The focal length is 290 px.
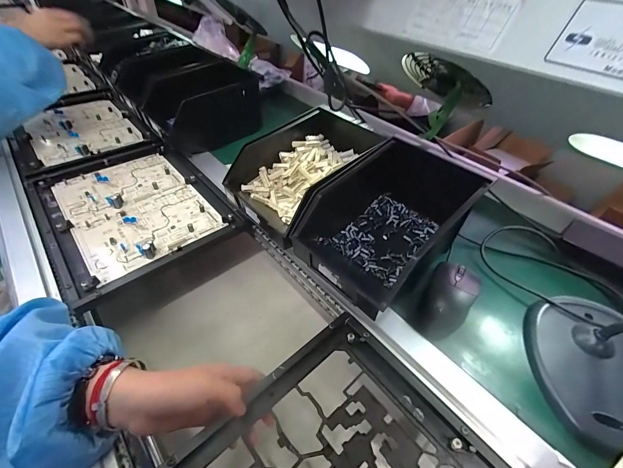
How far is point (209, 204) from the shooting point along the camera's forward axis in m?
0.521

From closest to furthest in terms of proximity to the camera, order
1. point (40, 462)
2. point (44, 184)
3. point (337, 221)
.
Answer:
point (40, 462), point (337, 221), point (44, 184)

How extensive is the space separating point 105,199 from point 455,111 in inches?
76.09

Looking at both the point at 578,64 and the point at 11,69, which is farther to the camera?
the point at 11,69

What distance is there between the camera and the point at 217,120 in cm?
62.8

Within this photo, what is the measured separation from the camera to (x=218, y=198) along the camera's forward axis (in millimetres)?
530

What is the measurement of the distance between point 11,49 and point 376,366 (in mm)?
855

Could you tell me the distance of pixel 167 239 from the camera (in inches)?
17.91

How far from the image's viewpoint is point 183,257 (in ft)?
1.393

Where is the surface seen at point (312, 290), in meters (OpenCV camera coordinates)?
(0.002, 0.085, 0.432)

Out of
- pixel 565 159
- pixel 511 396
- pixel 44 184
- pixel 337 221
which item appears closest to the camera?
pixel 511 396

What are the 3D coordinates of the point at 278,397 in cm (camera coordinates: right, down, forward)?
(-3.6, 17.5, 30.8)

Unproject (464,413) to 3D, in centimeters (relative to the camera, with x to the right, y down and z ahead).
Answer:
(15.9, 18.7, 30.0)

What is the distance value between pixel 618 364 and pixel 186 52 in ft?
3.254

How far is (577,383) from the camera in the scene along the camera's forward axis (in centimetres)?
31.3

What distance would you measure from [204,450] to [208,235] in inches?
11.26

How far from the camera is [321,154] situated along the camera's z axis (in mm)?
509

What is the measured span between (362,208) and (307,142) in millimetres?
154

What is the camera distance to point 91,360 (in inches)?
10.05

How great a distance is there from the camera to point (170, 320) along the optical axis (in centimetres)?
47.4

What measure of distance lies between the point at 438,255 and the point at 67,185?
0.667 m

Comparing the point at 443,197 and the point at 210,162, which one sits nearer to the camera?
the point at 443,197

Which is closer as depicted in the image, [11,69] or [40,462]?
[40,462]
